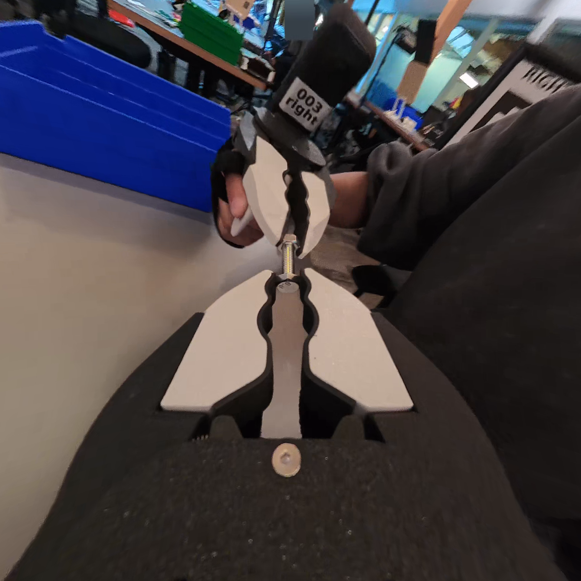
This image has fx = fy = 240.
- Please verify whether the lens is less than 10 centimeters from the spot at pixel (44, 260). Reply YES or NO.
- NO.
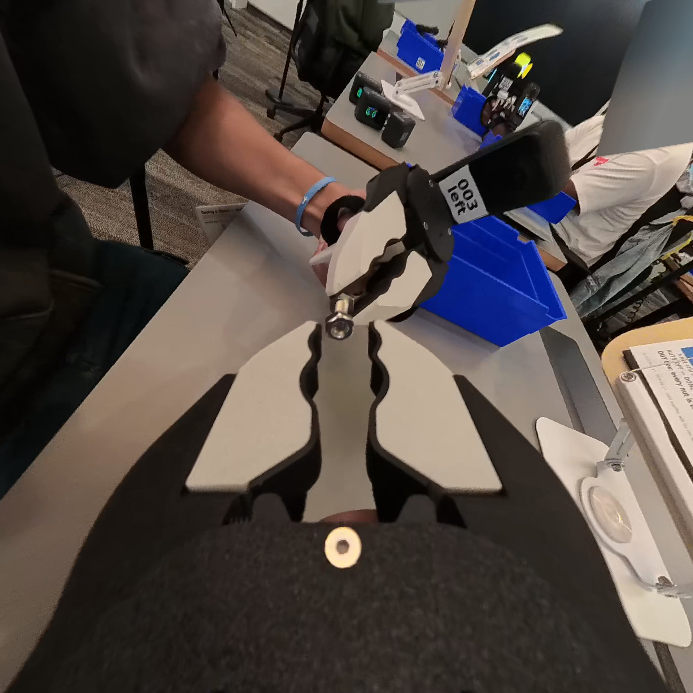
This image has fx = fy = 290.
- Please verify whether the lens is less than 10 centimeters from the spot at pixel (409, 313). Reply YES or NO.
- NO.
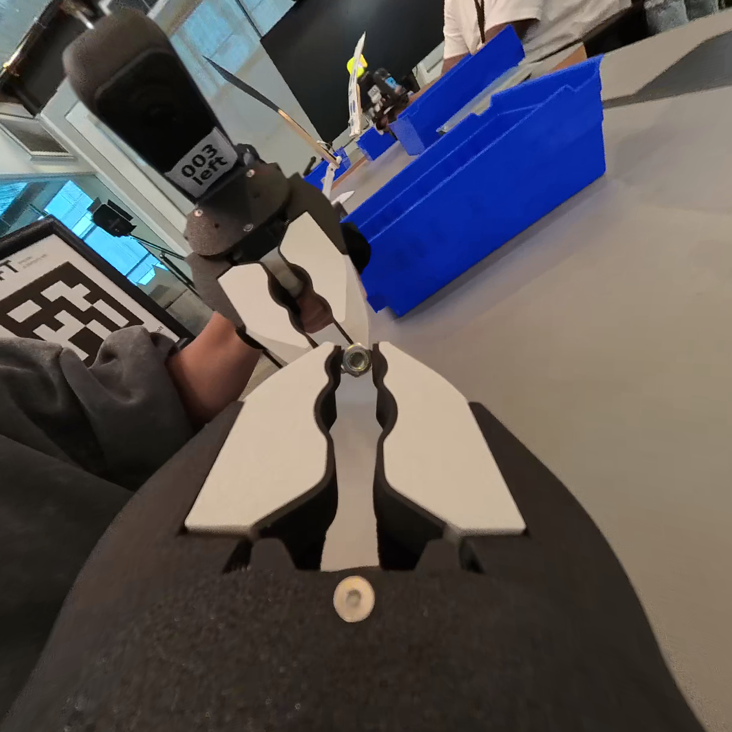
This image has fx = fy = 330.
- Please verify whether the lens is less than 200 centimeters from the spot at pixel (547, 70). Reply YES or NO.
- YES.
